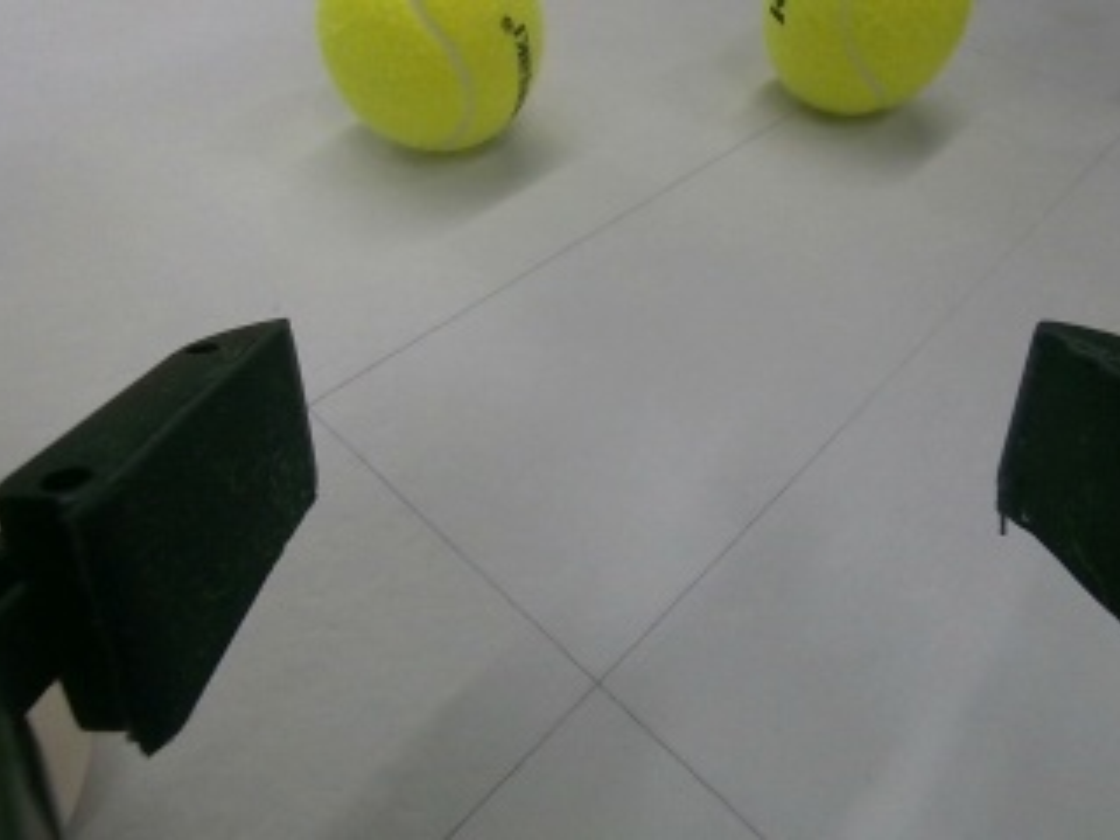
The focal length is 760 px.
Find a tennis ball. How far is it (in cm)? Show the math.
Position in the image: (432, 61)
Opposite edges: (334, 75), (533, 75)
Apparent size = 533 − 334 = 199 px
True size ≈ 5.7 cm
Depth = focal length × true size / apparent size = 760 × 5.7 / 199 = 21.8 cm
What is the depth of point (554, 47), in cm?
30.1
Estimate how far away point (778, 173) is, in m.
0.250
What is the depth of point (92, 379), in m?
0.172
